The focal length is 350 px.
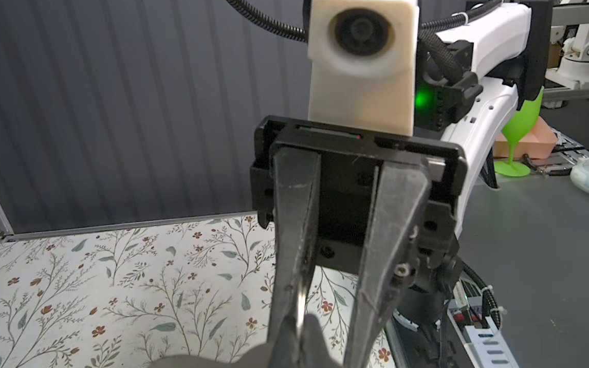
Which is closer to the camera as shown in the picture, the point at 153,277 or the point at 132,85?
the point at 153,277

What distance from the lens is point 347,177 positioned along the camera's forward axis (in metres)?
0.158

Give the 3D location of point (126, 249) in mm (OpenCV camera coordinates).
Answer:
(-297, 104, 635)

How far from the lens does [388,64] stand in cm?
11.9

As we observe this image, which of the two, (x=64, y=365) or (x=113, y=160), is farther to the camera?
(x=113, y=160)

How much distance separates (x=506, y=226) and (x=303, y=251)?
0.596 meters

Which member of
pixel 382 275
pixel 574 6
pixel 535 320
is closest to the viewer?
pixel 382 275

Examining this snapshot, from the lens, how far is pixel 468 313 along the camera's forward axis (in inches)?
18.91

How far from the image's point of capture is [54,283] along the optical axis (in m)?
0.579

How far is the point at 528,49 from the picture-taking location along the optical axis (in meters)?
0.391

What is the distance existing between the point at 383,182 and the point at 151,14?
1.859 ft

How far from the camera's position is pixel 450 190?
0.527 ft

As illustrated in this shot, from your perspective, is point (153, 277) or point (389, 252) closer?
point (389, 252)

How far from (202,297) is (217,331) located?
6.4 cm

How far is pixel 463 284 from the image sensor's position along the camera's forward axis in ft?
1.679

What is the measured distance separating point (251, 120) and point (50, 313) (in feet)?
1.375

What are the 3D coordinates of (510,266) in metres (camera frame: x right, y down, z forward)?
(0.324, 0.112, 0.536)

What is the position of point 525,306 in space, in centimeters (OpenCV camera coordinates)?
(30.6, 14.9, 48.0)

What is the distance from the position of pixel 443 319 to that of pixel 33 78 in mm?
743

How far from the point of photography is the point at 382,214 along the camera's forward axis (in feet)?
0.438

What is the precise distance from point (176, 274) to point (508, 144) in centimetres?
72.3

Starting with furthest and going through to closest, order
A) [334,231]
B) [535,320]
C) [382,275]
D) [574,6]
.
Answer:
[574,6] → [535,320] → [334,231] → [382,275]

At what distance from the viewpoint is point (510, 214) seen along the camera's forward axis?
2.061 ft
